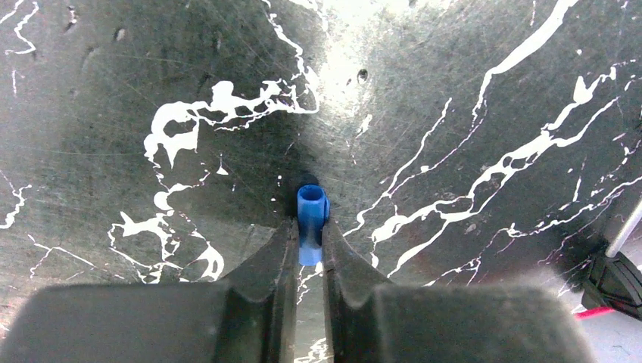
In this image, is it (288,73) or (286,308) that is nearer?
(286,308)

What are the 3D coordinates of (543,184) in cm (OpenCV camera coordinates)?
(11.0, 0.0, 15.5)

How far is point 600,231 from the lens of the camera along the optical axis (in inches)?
7.53

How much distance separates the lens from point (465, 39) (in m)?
0.104

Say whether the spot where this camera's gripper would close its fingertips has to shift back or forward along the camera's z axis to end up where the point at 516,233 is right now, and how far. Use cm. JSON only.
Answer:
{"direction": "forward", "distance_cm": 3.0}

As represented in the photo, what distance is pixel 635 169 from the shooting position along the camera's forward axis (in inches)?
6.21

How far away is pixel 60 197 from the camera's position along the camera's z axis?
0.402ft

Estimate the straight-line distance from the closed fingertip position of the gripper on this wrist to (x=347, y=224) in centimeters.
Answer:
1.9

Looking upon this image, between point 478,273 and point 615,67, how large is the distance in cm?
13.0

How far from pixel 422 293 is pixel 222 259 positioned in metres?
0.140

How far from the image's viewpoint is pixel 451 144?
5.16 inches

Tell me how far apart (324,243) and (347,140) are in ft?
0.131

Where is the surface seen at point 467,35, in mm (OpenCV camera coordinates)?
(48, -47, 103)

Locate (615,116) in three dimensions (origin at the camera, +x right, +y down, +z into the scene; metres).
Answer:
(0.125, -0.028, 0.134)

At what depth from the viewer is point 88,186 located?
12.1 cm

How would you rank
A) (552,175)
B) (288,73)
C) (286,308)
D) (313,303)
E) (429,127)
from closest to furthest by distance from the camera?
1. (286,308)
2. (288,73)
3. (429,127)
4. (552,175)
5. (313,303)

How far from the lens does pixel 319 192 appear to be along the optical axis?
13.1 centimetres

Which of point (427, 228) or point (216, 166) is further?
point (427, 228)

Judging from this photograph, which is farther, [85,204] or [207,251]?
[207,251]

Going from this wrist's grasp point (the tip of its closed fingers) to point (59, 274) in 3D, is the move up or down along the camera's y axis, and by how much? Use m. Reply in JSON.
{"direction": "down", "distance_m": 0.024}

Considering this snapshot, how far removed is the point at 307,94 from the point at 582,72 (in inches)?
3.97

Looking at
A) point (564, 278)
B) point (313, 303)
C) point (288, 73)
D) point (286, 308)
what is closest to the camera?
point (286, 308)

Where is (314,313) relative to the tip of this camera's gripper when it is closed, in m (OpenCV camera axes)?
(0.002, 0.064, 0.057)

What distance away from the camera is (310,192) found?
13.2cm

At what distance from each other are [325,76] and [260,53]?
2.2cm

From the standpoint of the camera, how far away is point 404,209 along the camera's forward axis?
6.04 inches

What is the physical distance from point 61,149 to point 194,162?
0.142ft
